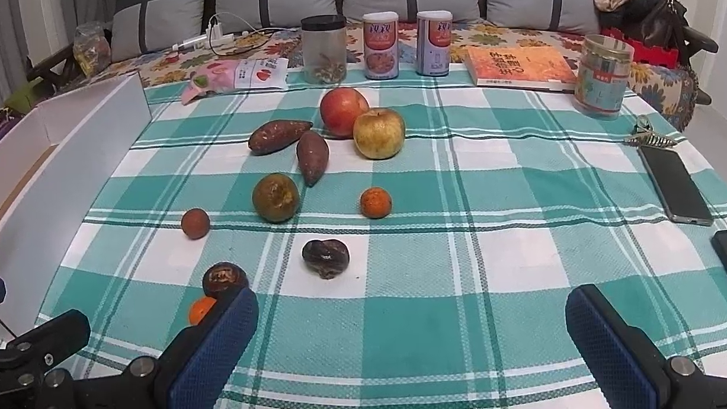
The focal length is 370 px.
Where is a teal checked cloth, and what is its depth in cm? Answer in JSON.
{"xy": [422, 387], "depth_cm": 22.6}
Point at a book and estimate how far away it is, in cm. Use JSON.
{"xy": [494, 67], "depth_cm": 65.7}
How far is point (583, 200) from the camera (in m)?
0.387
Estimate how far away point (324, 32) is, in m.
0.595
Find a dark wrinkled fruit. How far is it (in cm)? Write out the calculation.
Location: (326, 256)
Edge pixels: (315, 240), (340, 273)
Apparent size = √((340 - 315)² + (273 - 240)²) = 41 px
True size ≈ 3.5 cm
Depth = focal length · true size / apparent size = 370 · 3.5 / 41 = 31.6 cm
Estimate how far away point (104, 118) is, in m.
0.405
